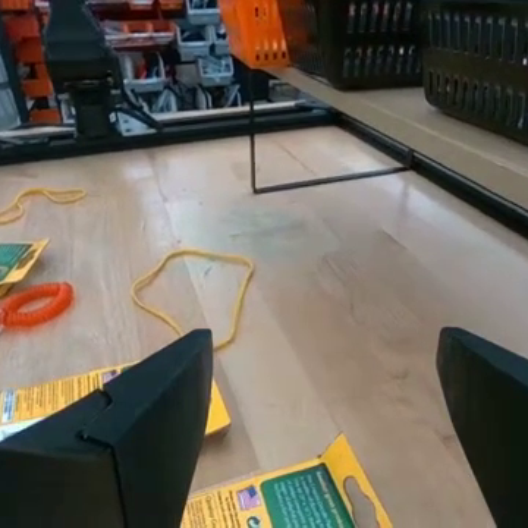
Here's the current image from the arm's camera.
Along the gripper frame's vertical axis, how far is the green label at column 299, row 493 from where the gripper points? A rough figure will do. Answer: The TCP, moving up or down in the gripper's frame to center on the green label at column 299, row 493, needs to go 12 centimetres down.
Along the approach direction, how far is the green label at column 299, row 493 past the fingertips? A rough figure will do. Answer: Along the tool axis, the green label at column 299, row 493 sits beyond the tool tip by 7 centimetres.
